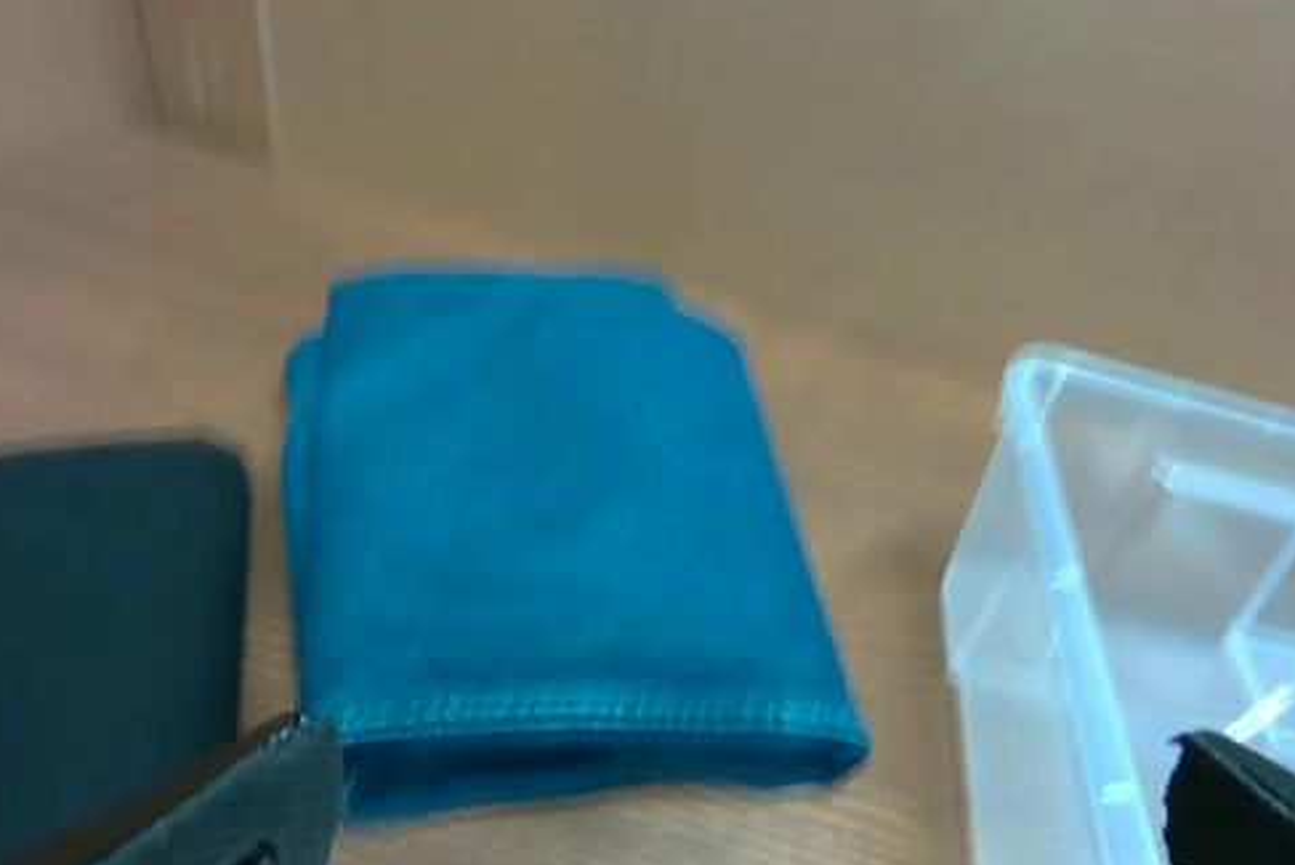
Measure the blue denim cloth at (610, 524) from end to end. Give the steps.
Actual size ≈ 21.3 cm
Edge pixels: (291, 551), (787, 510)
Apparent size = sqrt((787 - 291)^2 + (551 - 510)^2) = 498 px
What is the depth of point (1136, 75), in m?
0.531
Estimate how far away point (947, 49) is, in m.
0.539
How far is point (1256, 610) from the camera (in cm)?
47.5
